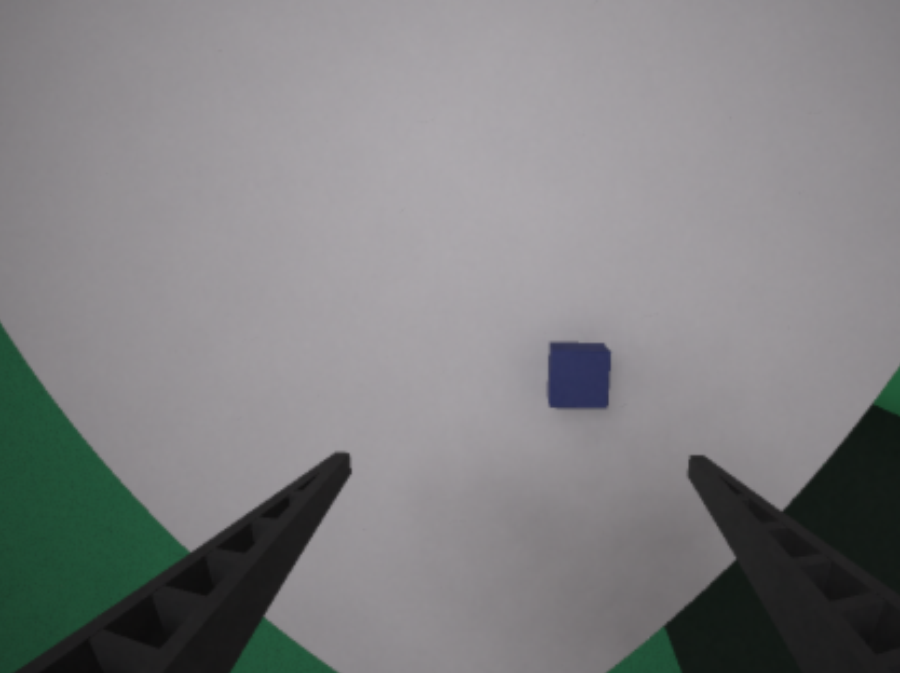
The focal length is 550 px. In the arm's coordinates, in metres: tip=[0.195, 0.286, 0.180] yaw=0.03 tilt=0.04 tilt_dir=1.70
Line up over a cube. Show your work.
Cube: pixel (579, 376)
Going straight down, the gripper lands at: (521, 362)
Gap right in the image ≈ 0.026 m
Gap up in the image ≈ -0.001 m
Image right, in the arm's axes = (cos(yaw), sin(yaw)) = (cos(0.03), sin(0.03)) = (1.000, 0.030)
Image up, in the arm's axes = (-sin(yaw), cos(yaw)) = (-0.030, 1.000)
Move = gap right * image right + gap up * image up = 0.026 * (1.000, 0.030) + (-0.001) * (-0.030, 1.000) = (0.026, 0.000) m
Target = tip + move = (0.195, 0.286) + (0.026, 0.000) = (0.221, 0.286) m
Length of the move = sqrt(0.026^2 + 0.000^2) = 0.026 m
Lined up to begin with (within 0.02 m)? 0.026 >= 0.02, so no
